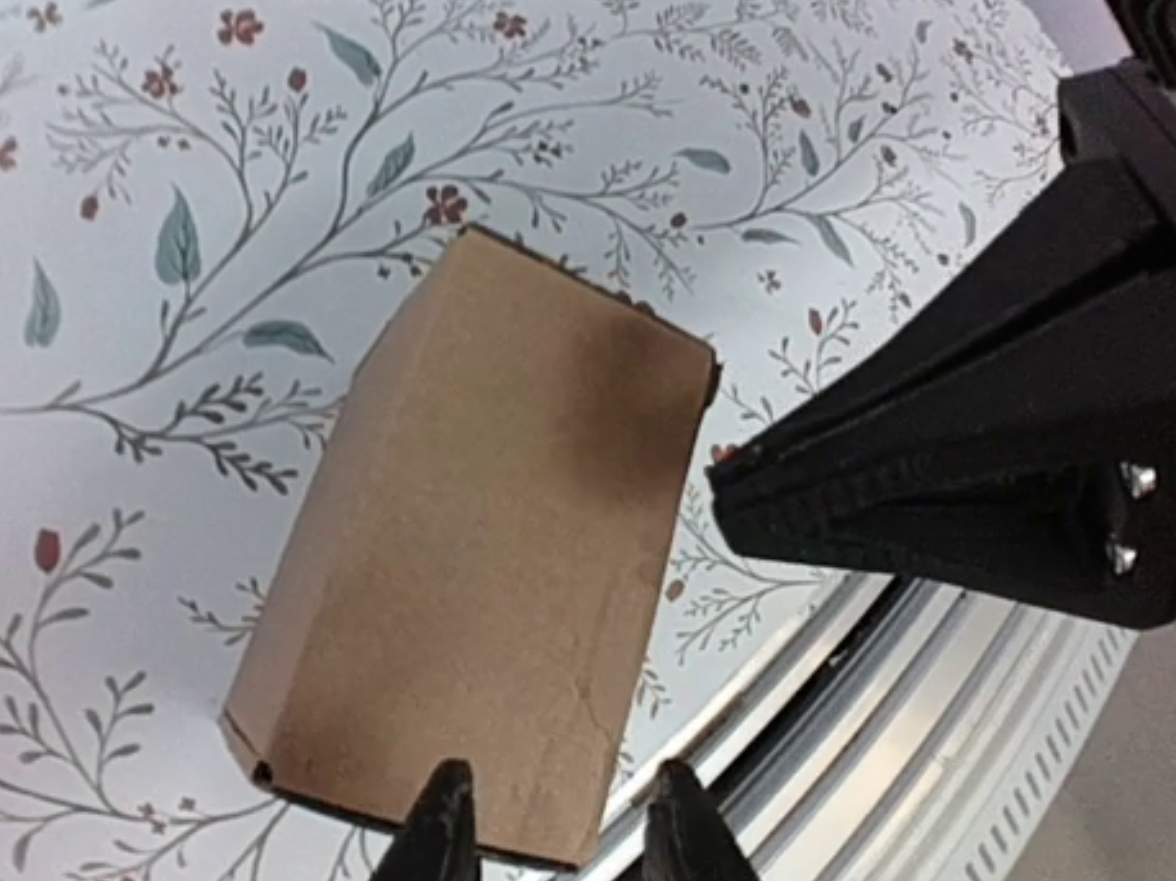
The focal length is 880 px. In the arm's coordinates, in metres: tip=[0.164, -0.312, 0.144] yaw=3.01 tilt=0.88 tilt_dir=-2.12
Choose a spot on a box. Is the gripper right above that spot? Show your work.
Box: at (463, 592)
Going straight down, the gripper lands at: (322, 711)
Offset right in the picture ≈ 0.004 m
Offset up in the picture ≈ 0.029 m
Picture right, in the arm's axes = (cos(yaw), sin(yaw)) = (cos(3.01), sin(3.01)) = (-0.991, 0.131)
Picture up, in the arm's axes = (-sin(yaw), cos(yaw)) = (-0.131, -0.991)
Move = offset right * picture right + offset up * picture up = 0.004 * (-0.991, 0.131) + 0.029 * (-0.131, -0.991) = (-0.008, -0.028) m
Target = tip + move = (0.164, -0.312) + (-0.008, -0.028) = (0.156, -0.340) m
Length of the move = sqrt((-0.008)^2 + (-0.028)^2) = 0.029 m
Lined up (within 0.02 m)? 0.029 >= 0.02, so no
